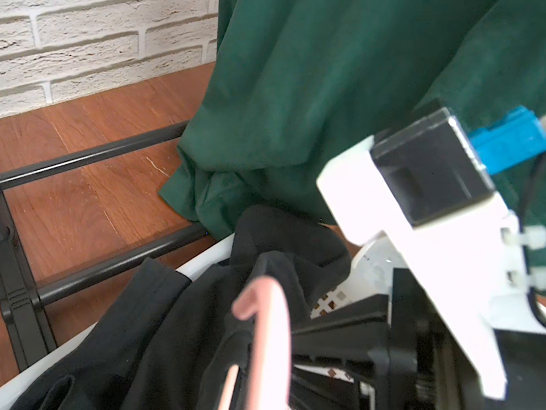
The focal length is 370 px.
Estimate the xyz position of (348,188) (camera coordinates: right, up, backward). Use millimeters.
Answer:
(26, 6, -155)

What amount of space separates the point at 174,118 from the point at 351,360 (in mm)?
479

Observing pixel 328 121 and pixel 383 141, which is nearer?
pixel 383 141

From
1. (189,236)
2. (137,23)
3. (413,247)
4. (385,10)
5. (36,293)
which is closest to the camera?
(413,247)

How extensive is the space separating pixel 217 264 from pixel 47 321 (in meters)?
0.172

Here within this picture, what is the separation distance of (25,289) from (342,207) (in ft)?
1.008

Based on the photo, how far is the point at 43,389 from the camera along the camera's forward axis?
21.1 cm

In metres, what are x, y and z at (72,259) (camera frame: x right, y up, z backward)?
(-0.226, -0.058, -0.377)

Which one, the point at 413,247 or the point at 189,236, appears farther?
the point at 189,236

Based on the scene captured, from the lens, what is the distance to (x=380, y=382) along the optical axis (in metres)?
0.169

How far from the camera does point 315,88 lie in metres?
0.321

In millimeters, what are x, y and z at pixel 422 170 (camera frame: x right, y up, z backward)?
(50, 11, -150)

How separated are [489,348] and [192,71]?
0.620m

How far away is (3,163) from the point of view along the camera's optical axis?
417mm

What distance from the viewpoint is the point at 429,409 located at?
16.0 cm

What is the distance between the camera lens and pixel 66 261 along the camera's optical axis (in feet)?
1.224

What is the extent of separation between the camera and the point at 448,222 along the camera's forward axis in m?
0.154

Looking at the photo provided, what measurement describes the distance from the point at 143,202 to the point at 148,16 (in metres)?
0.307

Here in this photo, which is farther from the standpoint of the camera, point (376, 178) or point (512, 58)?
point (512, 58)

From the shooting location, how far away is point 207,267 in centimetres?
31.0

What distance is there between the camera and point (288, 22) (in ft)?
1.103

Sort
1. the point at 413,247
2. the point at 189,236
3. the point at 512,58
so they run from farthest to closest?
the point at 189,236 → the point at 512,58 → the point at 413,247

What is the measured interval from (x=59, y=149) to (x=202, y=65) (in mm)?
321
